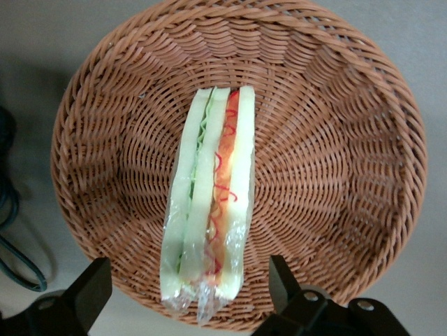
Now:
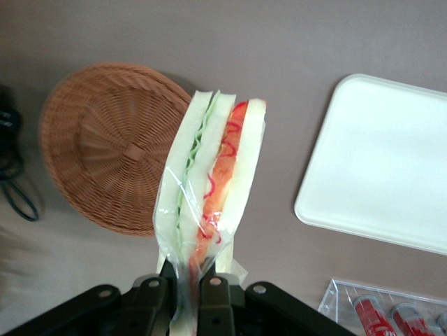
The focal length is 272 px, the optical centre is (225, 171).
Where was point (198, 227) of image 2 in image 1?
moved
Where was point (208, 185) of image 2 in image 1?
moved
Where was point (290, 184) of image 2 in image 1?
out of view
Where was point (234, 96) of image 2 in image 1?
moved
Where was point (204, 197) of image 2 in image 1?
moved
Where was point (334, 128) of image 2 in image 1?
out of view
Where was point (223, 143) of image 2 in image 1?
moved
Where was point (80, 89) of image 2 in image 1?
[134, 59]
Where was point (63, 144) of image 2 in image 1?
[93, 170]
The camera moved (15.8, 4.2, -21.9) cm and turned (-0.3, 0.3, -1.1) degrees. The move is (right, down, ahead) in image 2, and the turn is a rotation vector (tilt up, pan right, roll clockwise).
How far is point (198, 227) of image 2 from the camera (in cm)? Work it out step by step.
In image 1: it moved, so can't triangulate
Depth ≈ 13.1 cm
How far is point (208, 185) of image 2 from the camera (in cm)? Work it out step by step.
In image 1: it moved, so can't triangulate
Depth ≈ 13.7 cm
